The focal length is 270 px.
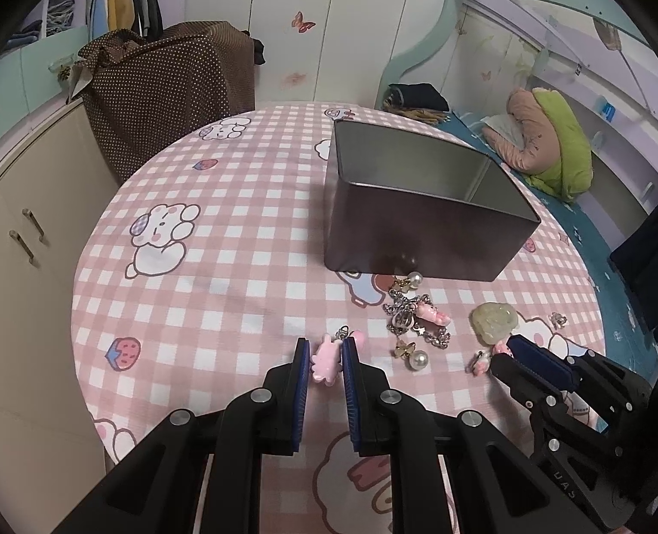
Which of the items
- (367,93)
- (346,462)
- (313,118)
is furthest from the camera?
(367,93)

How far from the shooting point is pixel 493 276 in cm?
18.5

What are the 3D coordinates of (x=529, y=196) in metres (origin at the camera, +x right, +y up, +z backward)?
(0.309, 0.114, -0.316)

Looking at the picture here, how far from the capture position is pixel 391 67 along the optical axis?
1212mm

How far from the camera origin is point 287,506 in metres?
0.085

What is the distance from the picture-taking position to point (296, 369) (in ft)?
0.312

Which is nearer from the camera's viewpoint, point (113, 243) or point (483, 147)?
point (113, 243)

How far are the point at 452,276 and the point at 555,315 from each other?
0.406 ft

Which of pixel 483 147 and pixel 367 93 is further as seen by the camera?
pixel 367 93

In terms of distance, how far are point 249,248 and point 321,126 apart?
0.239 meters

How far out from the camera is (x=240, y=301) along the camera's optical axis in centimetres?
15.4

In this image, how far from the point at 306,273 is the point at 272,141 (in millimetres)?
201

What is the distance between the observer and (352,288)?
171mm

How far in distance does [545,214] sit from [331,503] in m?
0.427

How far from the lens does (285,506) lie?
85 mm

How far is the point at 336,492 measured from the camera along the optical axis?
93 mm

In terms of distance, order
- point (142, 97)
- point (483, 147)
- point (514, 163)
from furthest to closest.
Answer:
point (483, 147)
point (514, 163)
point (142, 97)

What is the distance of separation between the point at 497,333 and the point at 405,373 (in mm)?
75

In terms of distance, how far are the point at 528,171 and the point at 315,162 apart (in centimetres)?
138.4

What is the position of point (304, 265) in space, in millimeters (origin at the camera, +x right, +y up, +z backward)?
(-16, 1, -177)

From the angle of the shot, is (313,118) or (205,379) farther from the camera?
(313,118)

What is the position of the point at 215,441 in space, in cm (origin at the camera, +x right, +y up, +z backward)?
(-3.5, -5.3, -6.3)

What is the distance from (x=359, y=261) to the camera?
0.559 ft
